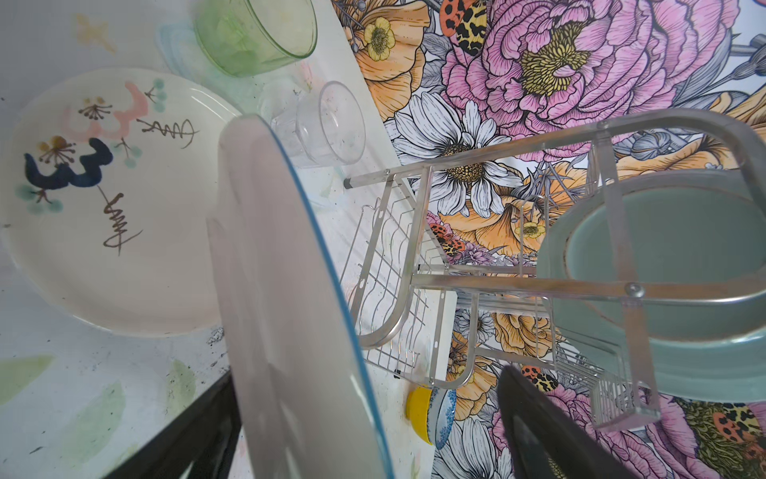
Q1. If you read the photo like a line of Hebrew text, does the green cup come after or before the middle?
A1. after

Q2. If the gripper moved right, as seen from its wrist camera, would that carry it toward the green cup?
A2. no

